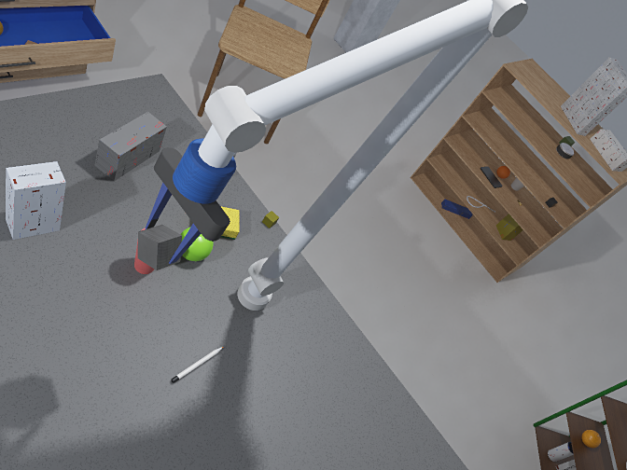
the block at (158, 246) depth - 87.6cm
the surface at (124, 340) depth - 114.6cm
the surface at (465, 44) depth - 84.2cm
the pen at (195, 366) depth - 116.7cm
